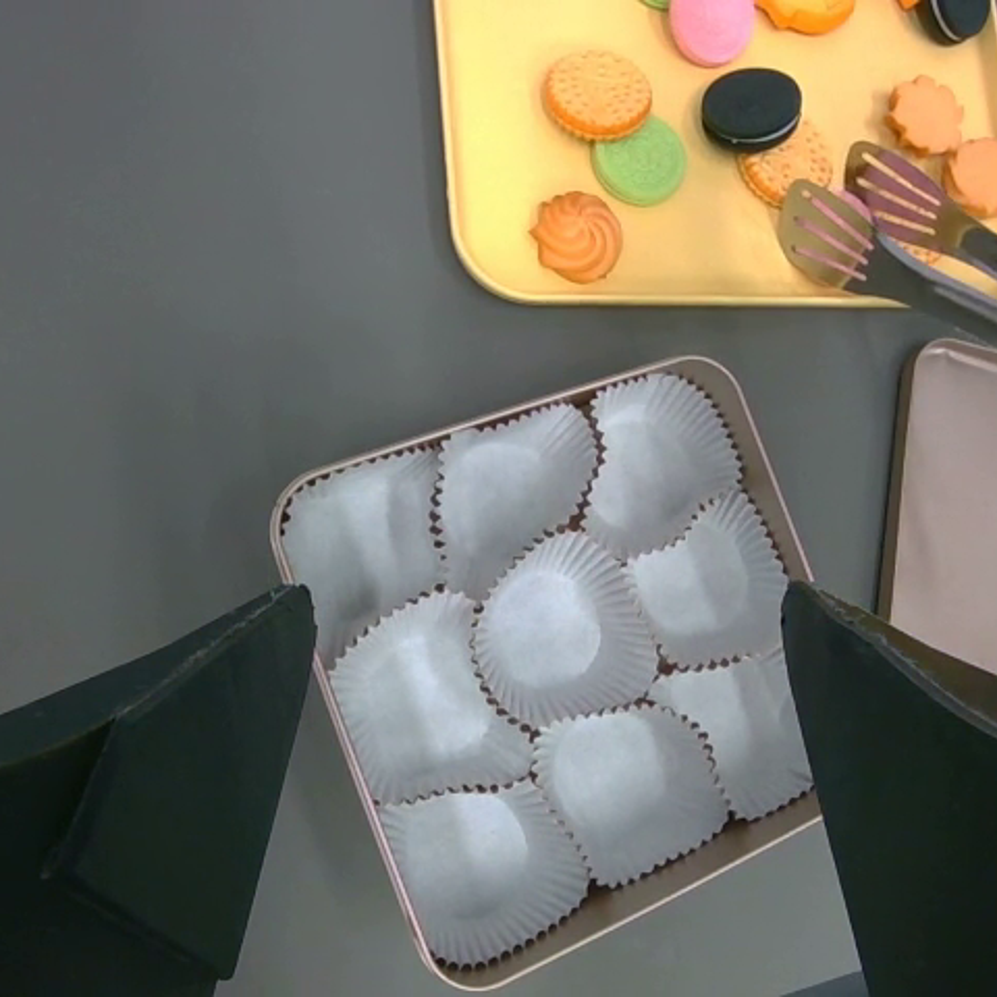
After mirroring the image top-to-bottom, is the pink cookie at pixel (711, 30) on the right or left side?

Right

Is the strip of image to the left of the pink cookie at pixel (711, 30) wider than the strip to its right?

Yes

